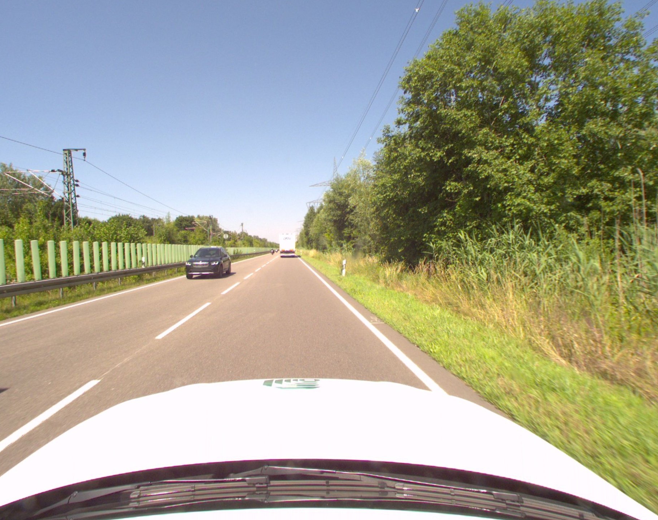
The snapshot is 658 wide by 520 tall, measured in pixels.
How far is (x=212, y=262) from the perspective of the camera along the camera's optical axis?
724 inches

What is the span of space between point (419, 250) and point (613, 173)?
9.45m

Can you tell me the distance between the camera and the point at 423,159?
12.6 meters

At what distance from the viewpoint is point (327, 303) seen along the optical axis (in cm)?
970

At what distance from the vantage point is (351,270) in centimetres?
2137

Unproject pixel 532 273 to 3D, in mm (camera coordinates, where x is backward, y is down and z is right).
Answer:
(-7417, 255, 3910)

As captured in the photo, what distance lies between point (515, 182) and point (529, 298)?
422 centimetres

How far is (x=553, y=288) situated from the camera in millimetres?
7406

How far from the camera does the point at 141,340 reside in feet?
18.6

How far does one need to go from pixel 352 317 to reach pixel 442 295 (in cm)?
278

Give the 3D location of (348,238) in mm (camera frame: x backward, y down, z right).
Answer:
(-36220, -2146, 1777)

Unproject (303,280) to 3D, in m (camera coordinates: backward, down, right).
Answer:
(-16.28, 0.95, -1.30)

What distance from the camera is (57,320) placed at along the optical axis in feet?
23.9

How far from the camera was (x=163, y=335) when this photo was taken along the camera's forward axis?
5.93m

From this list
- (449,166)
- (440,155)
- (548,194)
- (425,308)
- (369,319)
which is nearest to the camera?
(369,319)

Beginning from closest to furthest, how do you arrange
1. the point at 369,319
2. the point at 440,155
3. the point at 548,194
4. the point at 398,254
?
the point at 369,319 < the point at 548,194 < the point at 440,155 < the point at 398,254

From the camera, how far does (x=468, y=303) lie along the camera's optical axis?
27.3 feet

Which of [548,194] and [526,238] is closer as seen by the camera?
[526,238]

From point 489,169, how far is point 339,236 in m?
31.7

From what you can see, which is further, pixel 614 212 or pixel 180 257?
pixel 180 257

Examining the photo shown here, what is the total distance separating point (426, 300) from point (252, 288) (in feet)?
21.4

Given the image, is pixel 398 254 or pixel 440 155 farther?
pixel 398 254

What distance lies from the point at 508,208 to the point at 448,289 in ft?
12.0
